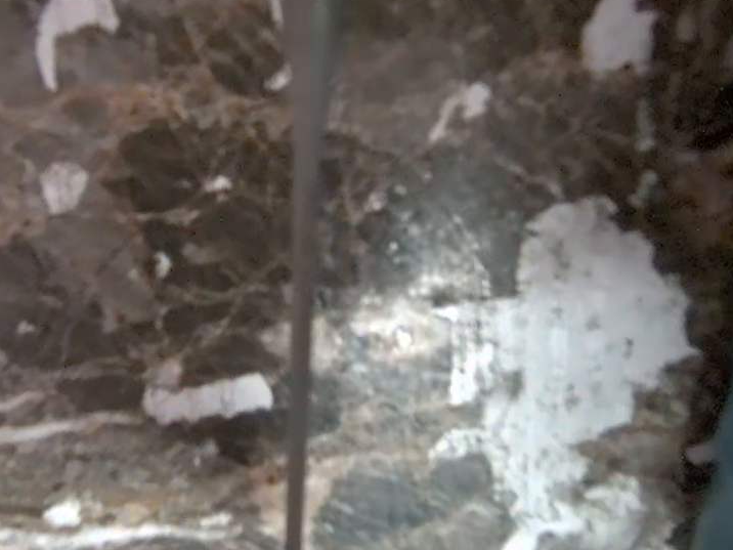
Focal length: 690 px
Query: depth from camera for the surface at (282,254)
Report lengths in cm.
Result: Approximately 8.8 cm.
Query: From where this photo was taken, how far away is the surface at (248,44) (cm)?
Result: Looks like 7.5 cm.
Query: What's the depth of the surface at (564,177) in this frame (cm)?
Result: Roughly 8.8 cm from the viewpoint.
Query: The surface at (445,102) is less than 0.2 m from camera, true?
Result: yes
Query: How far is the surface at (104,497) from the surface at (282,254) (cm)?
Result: They're about 4.8 cm apart.
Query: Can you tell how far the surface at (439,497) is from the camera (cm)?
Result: 11.2 cm or so.
